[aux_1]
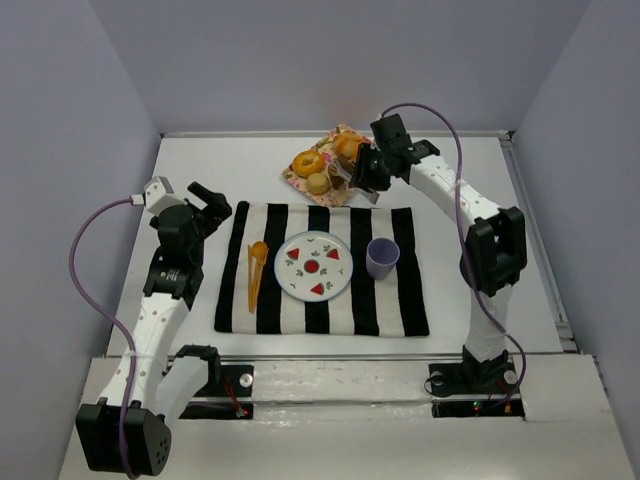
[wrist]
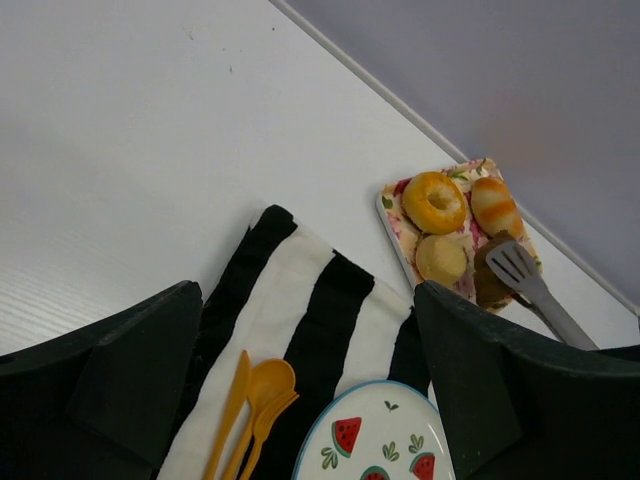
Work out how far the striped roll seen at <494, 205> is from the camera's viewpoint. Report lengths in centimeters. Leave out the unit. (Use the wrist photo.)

56.4

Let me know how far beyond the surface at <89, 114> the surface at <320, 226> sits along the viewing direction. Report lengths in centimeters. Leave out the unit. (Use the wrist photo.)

9.8

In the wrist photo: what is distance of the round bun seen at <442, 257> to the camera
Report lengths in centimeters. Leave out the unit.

46.9

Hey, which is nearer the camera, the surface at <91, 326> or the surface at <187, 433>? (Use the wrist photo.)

surface at <91, 326>

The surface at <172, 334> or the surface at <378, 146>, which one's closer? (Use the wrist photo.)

surface at <172, 334>

